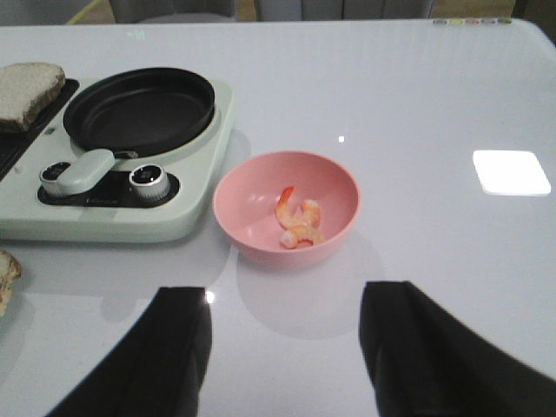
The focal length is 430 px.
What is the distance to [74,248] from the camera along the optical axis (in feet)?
1.42

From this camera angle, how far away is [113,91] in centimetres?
52.0

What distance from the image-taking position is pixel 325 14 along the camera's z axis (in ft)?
4.01

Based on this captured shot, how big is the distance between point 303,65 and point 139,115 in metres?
0.29

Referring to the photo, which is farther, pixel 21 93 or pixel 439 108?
pixel 439 108

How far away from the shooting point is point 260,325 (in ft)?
1.18

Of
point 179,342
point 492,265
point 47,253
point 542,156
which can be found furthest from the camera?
point 542,156

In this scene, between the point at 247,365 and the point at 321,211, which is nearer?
the point at 247,365

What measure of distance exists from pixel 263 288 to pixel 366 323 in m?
0.28

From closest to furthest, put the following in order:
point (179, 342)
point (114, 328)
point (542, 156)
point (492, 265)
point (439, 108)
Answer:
point (179, 342)
point (114, 328)
point (492, 265)
point (542, 156)
point (439, 108)

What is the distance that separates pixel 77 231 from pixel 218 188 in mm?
133

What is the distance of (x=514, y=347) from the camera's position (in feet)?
1.10

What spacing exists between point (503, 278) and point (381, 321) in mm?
335

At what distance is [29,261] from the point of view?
0.42 meters

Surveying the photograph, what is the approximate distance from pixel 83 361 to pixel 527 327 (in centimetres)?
35.7

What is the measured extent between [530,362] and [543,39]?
1.920ft

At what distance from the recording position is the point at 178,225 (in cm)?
38.2

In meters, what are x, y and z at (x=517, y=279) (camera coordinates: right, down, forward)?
(0.212, 0.071, 0.378)

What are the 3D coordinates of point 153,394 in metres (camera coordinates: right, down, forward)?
(-0.022, 0.035, 0.076)

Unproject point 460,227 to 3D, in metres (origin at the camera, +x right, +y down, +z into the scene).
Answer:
(0.182, 0.028, 0.424)

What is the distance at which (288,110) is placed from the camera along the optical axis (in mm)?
587

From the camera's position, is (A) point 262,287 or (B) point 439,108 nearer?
(A) point 262,287

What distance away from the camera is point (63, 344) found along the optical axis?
1.176 ft
